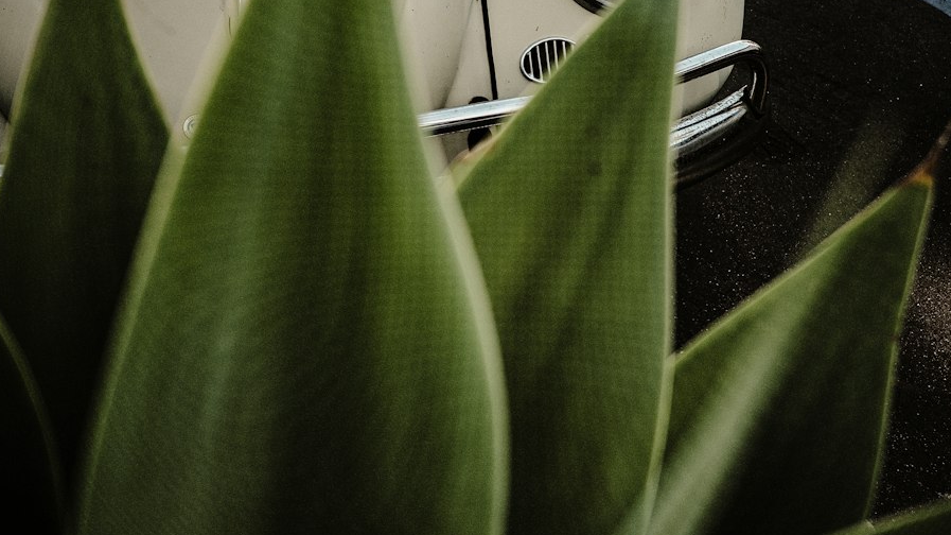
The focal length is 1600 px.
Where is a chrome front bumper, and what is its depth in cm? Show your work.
Position in the image: (689, 132)
Edges: (419, 124), (765, 103)
Span in the image = √((765 - 419)² + (124 - 103)²) = 347 px
Actual span ≈ 34.6 cm
Depth = focal length · actual span / span in the image = 1600 · 34.6 / 347 = 159.5 cm
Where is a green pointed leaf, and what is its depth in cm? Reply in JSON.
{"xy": [581, 300], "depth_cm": 77.9}
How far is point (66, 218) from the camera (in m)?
0.818
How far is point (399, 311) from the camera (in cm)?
71.8
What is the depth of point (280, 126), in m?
0.706
